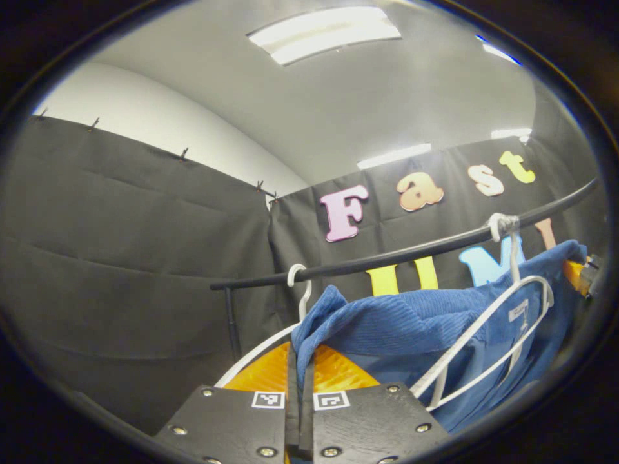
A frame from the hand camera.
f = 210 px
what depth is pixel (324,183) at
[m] 1.35 meters
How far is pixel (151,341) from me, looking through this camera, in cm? 50 centimeters
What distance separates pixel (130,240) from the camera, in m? 0.61 meters
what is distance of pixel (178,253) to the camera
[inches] 31 inches
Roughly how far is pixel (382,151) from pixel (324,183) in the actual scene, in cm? 185 centimeters
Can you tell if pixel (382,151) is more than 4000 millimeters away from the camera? no
